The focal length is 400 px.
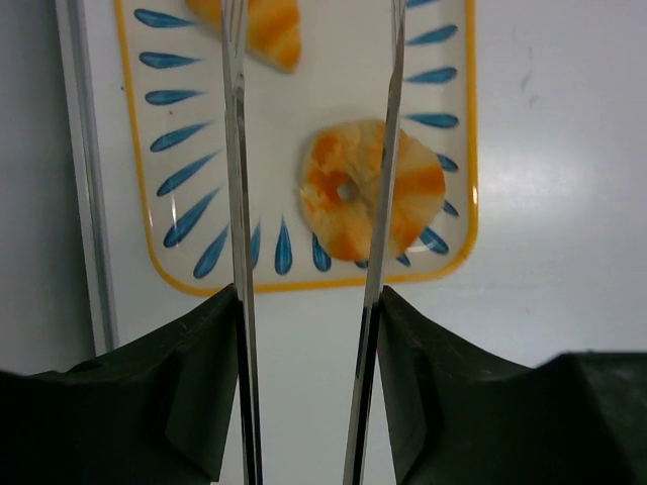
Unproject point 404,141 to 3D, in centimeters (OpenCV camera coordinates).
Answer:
(5.6, -7.3, 28.8)

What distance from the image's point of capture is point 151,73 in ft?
1.010

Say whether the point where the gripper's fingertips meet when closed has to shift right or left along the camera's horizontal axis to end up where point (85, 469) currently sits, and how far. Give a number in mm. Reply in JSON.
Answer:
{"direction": "left", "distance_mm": 29}

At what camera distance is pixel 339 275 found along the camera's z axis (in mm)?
334

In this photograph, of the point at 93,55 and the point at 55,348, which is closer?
the point at 93,55

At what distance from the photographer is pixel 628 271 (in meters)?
0.343

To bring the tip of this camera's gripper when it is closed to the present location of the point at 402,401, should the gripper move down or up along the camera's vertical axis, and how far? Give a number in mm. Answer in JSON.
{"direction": "down", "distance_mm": 21}

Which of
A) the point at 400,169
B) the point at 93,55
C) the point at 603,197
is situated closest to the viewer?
the point at 400,169

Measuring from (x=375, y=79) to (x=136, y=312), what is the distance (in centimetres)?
27.7

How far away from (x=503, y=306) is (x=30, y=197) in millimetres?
409

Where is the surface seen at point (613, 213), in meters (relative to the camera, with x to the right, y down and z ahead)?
(0.244, -0.025, 0.335)

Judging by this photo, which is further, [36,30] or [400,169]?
[36,30]

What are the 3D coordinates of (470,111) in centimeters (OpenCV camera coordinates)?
(11.6, -10.6, 31.8)

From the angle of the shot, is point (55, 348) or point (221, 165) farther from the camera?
point (55, 348)

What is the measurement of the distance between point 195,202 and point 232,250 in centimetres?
4.9

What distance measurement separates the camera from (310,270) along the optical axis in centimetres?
33.4

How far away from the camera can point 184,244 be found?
32.8 cm

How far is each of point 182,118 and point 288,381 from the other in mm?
239

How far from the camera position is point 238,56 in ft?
1.008

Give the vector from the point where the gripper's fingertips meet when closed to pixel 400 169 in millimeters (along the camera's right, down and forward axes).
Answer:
(59, -71, 132)

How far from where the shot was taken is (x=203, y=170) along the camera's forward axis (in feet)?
1.050

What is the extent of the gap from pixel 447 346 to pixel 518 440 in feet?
0.134

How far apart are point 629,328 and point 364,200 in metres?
0.272

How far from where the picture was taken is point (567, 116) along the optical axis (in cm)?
32.1

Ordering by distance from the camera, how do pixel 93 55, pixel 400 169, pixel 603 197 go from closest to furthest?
pixel 400 169 → pixel 93 55 → pixel 603 197

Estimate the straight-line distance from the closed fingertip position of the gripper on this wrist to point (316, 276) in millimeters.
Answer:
186

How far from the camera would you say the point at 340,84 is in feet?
1.027
